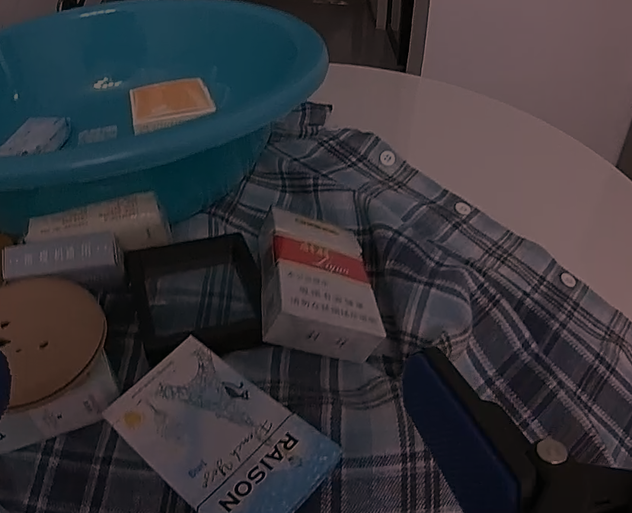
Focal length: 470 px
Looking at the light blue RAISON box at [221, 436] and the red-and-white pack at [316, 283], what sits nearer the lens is the light blue RAISON box.
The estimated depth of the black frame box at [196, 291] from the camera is 25.6 centimetres.
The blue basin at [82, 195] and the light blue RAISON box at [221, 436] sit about 14.0 centimetres from each other.
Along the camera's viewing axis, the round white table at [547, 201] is 37.2 centimetres out.
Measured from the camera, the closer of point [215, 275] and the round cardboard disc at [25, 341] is the round cardboard disc at [25, 341].
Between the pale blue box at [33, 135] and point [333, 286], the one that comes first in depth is point [333, 286].
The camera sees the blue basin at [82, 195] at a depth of 21.7 centimetres.
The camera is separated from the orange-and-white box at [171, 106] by 29.8 centimetres.
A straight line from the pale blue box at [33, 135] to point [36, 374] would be 26.1 centimetres long.
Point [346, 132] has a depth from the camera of 38.8 centimetres.
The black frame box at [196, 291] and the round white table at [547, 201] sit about 30.1 centimetres from each other.
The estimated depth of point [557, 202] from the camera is 37.4 centimetres.
